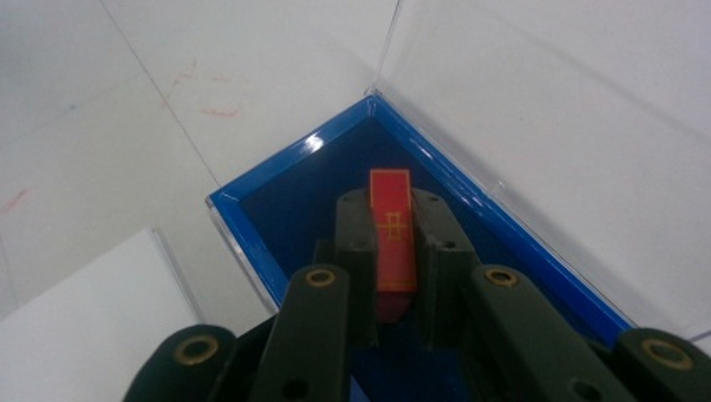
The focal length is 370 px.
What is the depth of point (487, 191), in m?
0.131
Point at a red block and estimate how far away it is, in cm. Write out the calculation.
Pixel: (391, 201)
Edges: (390, 169), (397, 319)
Apparent size = √((397 − 390)² + (319 − 169)²) = 150 px
Actual size ≈ 4.2 cm
Distance = focal length × actual size ÷ apparent size = 370 × 4.2 ÷ 150 = 10.4 cm
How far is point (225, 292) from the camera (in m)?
0.141
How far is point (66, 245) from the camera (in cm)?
15.7
